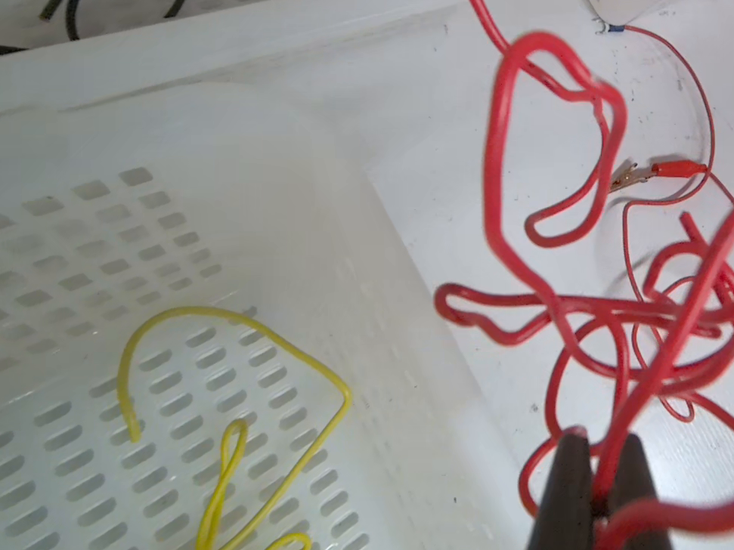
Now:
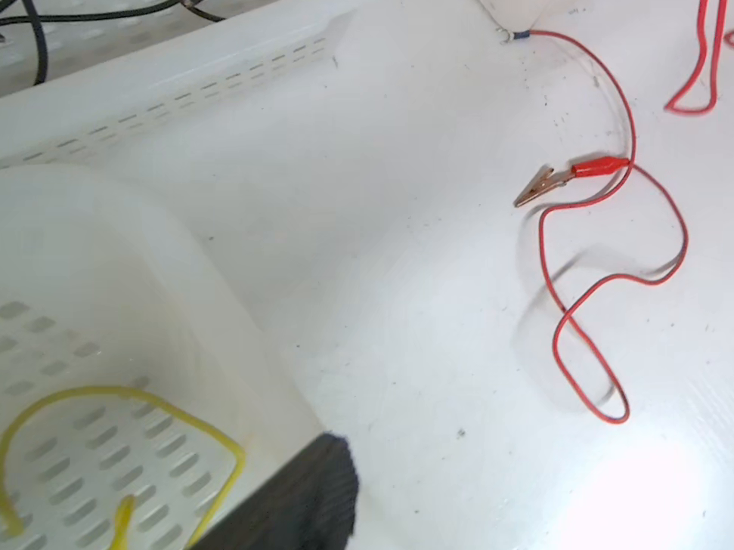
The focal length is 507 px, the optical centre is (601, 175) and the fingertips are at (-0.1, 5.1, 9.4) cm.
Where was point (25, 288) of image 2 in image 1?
[192, 201]
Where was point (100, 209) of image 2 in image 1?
[289, 138]
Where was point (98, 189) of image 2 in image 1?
[293, 117]
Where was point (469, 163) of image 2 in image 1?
[559, 146]
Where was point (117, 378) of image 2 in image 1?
[227, 302]
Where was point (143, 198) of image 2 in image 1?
[325, 133]
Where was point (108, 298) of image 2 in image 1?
[253, 224]
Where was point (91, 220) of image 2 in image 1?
[277, 146]
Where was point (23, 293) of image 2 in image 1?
[188, 206]
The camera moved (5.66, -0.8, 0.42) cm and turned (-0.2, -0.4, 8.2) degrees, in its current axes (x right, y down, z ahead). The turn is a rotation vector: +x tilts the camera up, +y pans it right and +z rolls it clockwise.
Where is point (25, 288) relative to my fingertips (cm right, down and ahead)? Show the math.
In image 1: (192, 201)
Lens distortion: small
Without the rotation = (192, 201) rotated by (0.2, 0.4, -8.2) degrees = (206, 257)
Parallax in x = 206 - 25 = 181 px
Pixels from centre = 206 - 601 = -395 px
Depth = (focal length · move right - pixels from centre · move ahead) / parallax = (507 · 5.66 - (-395) · 0.42) / 181 = (2869.62 - (-165.9)) / 181 = 3035.52 / 181 = 16.8 cm
Right of the camera ≈ -19.2 cm
Down from the camera ≈ 3.5 cm
From the fingertips = (right, down, depth) - fingertips = (-19.2, 3.5, 16.8) - (-0.1, 5.1, 9.4) = (-19.1, -1.6, 7.4) cm
Would closing now pinch that exact spot? no
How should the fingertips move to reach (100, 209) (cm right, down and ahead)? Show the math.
In image 1: (289, 138)
Lens distortion: small
Without the rotation = (289, 138) rotated by (0.2, 0.4, -8.2) degrees = (292, 181)
Parallax in x = 292 - 100 = 192 px
Pixels from centre = 292 - 601 = -309 px
Depth = (focal length · move right - pixels from centre · move ahead) / parallax = (507 · 5.66 - (-309) · 0.42) / 192 = (2869.62 - (-129.78)) / 192 = 2999.4 / 192 = 15.6 cm
Right of the camera = (x - centre x) · depth / focal length = (100 - 601) · 15.6 / 507 = -15.4 cm
Down from the camera = (y - centre y) · depth / focal length = (209 - 175) · 15.6 / 507 = 1.0 cm
From the fingertips = (right, down, depth) - fingertips = (-15.4, 1.0, 15.6) - (-0.1, 5.1, 9.4) = (-15.3, -4.1, 6.2) cm
Would closing now pinch that exact spot? no
